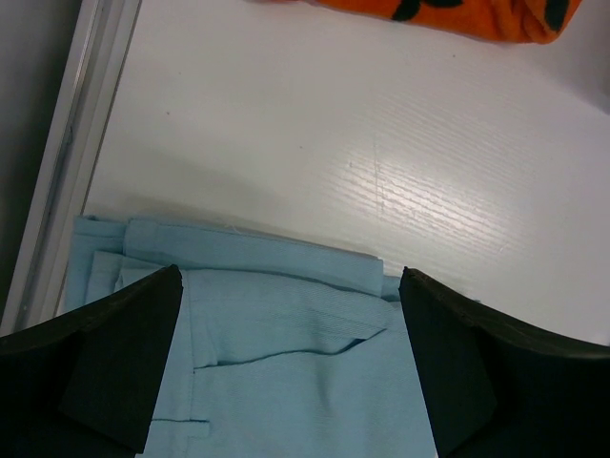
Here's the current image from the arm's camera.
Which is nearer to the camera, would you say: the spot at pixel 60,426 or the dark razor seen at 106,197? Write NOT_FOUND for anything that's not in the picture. NOT_FOUND
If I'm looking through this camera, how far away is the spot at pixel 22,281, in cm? 28.8 centimeters
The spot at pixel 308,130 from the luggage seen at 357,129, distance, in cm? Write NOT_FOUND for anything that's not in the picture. NOT_FOUND
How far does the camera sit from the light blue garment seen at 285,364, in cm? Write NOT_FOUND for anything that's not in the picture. 27.3 centimeters
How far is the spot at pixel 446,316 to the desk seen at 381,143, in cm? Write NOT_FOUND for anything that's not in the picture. 19.0 centimeters
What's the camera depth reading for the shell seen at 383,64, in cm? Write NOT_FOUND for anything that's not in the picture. NOT_FOUND
